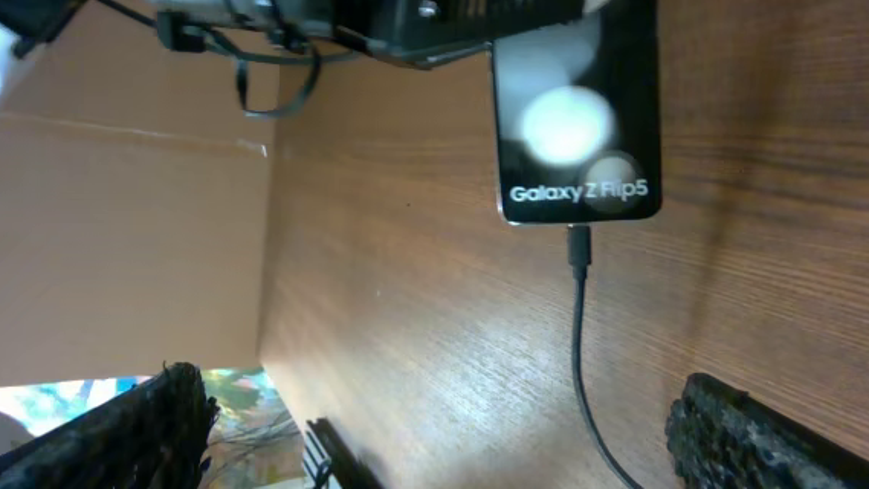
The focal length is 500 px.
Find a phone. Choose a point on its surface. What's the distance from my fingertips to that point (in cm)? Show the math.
Where the fingertips would meet: pixel (444, 394), depth ≈ 9.5 cm
Phone: pixel (581, 92), depth ≈ 21.0 cm
Ahead = object depth − fingertip depth = 21.0 − 9.5 = 11.5 cm
Right of the fingertips ≈ 5.7 cm
Down from the fingertips ≈ -8.6 cm
Distance = √(ahead² + right² + down²) = √(11.5² + 5.7² + (-8.6)²) = 15.4 cm
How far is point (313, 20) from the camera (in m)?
0.190
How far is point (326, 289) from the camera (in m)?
0.621
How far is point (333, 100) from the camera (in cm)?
63.6
